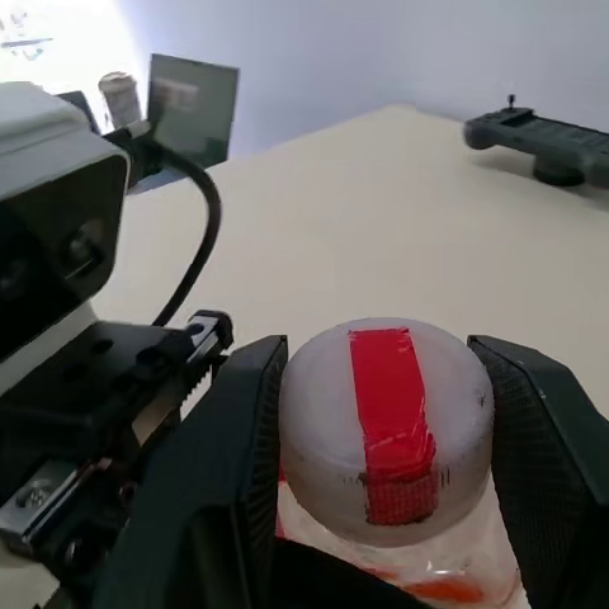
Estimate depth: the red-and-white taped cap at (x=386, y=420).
The depth is 0.079 meters.
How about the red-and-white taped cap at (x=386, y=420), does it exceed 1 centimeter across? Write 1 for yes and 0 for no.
1
